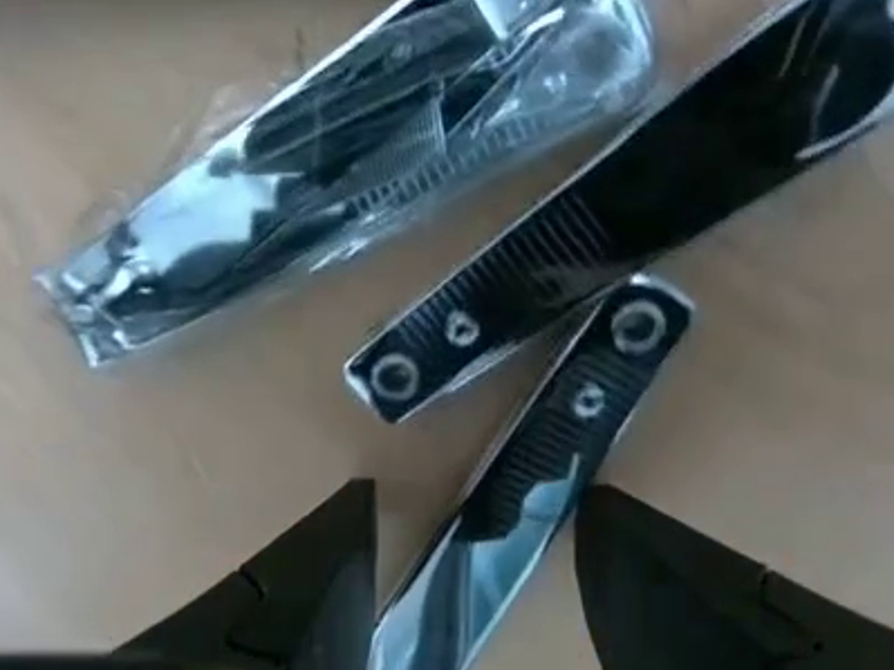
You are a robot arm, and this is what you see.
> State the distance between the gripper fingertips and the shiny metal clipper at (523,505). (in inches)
About 0.5 inches.
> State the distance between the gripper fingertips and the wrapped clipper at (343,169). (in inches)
About 2.1 inches.
